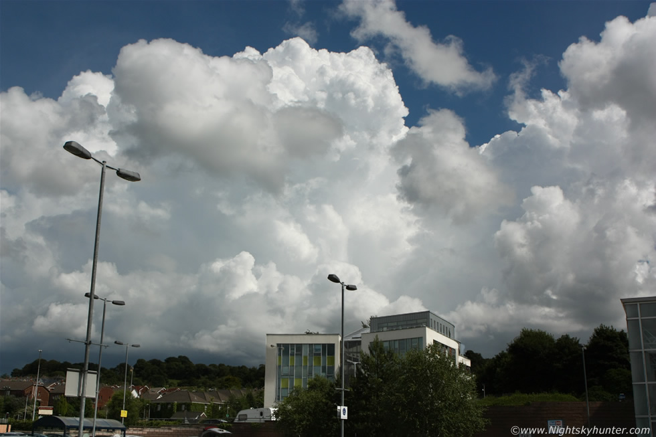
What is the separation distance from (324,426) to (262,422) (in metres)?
19.1

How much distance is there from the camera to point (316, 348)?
7544 cm

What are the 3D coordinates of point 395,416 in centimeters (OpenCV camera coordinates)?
(381, 1112, 3275)

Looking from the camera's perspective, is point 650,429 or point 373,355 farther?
point 373,355

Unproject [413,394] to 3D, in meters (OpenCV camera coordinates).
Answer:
(4.66, 9.61, 31.88)

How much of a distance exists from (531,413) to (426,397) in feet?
55.5

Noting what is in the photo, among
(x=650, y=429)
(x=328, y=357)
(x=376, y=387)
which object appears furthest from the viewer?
(x=328, y=357)

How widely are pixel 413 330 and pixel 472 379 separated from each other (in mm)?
34432

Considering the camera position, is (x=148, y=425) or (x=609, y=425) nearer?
(x=609, y=425)

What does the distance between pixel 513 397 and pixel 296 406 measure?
19098 mm

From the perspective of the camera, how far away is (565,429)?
42.7 m

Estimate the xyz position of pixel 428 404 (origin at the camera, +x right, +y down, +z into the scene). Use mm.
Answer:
(5395, 10033, 31469)

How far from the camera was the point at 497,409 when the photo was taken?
149 feet

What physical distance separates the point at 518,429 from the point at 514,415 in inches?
41.0

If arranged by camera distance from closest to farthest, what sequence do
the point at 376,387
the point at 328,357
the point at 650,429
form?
the point at 650,429
the point at 376,387
the point at 328,357

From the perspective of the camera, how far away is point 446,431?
31.0 meters

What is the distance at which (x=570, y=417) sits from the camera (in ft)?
141

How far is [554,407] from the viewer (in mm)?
43750

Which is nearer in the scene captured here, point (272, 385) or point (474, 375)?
point (474, 375)

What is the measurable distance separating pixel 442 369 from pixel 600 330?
45.3m

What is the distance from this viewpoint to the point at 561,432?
42812 mm

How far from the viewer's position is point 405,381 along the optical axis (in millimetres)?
32625

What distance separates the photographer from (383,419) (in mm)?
36500
